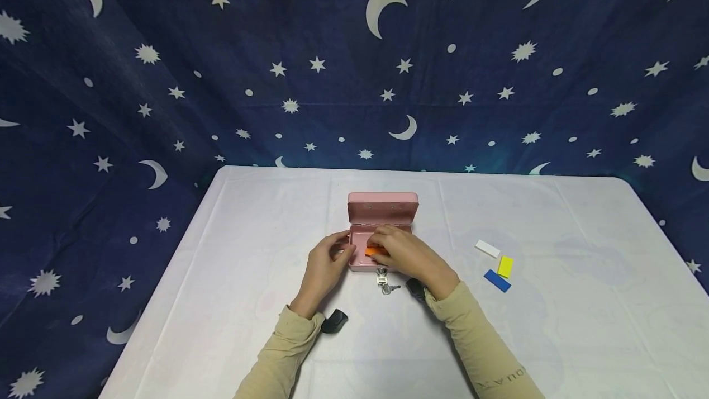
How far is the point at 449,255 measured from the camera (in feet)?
1.706

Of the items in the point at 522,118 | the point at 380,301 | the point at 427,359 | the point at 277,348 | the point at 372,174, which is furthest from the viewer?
the point at 372,174

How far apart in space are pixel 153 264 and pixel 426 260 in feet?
1.668

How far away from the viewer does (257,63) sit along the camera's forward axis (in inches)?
17.84

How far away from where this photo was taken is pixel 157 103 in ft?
1.641

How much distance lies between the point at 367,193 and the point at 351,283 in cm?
19.3

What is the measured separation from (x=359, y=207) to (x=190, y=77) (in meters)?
0.409

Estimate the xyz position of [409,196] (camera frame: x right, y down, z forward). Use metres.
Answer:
(0.096, -0.007, 0.454)

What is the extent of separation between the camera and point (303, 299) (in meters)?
0.408

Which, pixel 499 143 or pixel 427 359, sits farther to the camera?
pixel 499 143

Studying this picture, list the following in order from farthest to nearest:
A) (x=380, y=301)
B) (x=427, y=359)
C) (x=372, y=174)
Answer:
(x=372, y=174) → (x=380, y=301) → (x=427, y=359)

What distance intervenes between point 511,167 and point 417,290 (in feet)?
1.384

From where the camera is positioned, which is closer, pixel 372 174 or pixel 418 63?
pixel 418 63

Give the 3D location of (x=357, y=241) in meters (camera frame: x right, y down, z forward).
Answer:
(0.006, 0.097, 0.537)

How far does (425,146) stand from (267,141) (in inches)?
14.34

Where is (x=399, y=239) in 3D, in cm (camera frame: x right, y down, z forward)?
(7.4, 7.3, 43.1)

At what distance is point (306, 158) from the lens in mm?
646

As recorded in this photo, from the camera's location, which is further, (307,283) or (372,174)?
(372,174)

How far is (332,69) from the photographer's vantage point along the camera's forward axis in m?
0.458

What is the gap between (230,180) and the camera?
0.651 metres

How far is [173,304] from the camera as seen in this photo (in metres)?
0.480

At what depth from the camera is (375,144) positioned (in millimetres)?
601

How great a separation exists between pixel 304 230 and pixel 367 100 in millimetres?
323
